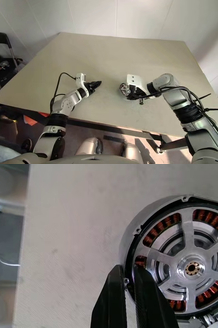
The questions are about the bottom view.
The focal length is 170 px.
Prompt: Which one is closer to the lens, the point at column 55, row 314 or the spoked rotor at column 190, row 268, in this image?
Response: the spoked rotor at column 190, row 268

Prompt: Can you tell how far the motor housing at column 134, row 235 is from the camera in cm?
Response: 9.5 centimetres

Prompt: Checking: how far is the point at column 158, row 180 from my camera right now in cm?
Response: 16.9 centimetres

